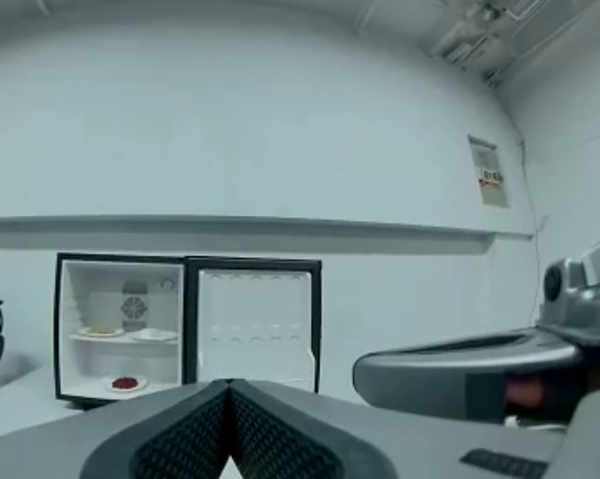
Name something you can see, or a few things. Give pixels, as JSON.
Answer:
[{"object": "fridge", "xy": [121, 327]}]

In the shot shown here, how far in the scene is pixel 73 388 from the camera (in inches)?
20.68

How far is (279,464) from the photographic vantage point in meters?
0.071

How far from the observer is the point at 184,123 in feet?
3.934

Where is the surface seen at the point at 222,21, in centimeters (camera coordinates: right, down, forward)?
(-42.4, -147.2, 142.1)

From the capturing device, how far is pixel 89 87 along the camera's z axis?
1039mm

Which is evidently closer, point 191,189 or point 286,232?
point 191,189

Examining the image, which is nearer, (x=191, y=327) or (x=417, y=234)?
(x=191, y=327)

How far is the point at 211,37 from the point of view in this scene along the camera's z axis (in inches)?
53.77

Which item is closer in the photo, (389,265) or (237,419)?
(237,419)

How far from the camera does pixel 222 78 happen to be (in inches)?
52.23

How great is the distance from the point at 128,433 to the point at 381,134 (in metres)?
1.843

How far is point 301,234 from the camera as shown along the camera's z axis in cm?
143.5

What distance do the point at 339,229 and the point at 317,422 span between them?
1477mm

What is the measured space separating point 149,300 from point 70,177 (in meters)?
0.796

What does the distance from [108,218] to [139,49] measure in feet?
3.573

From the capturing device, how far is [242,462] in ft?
0.283

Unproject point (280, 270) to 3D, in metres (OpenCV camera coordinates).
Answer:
(-0.055, 0.093, 0.781)
